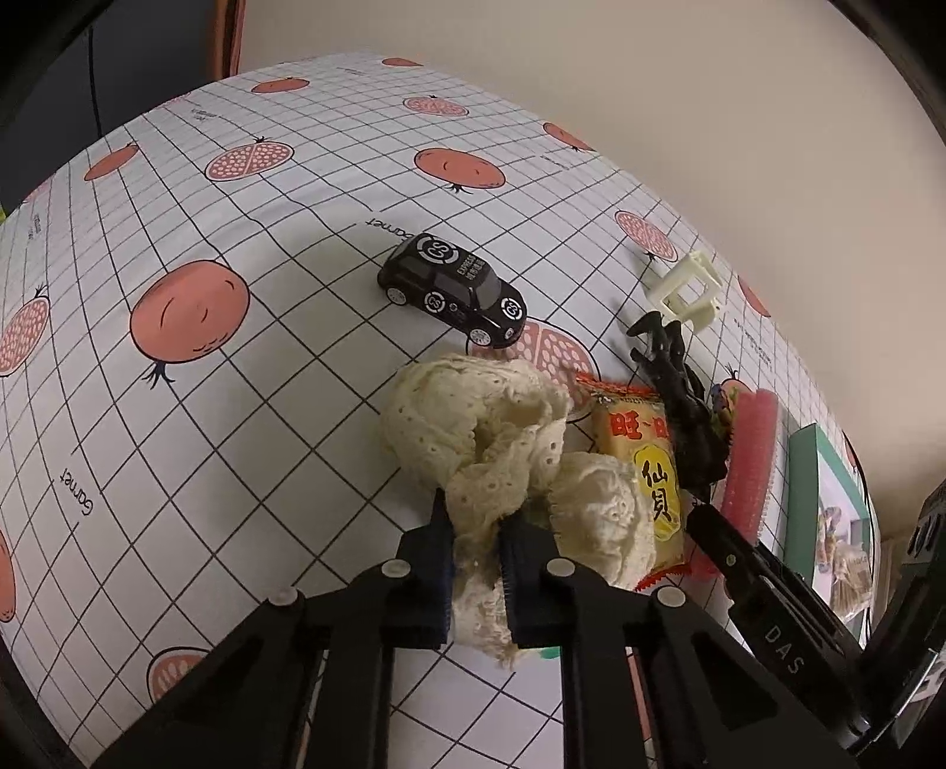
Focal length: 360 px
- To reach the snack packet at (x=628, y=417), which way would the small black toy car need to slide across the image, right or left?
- Right.
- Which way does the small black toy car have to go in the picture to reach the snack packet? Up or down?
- Down.
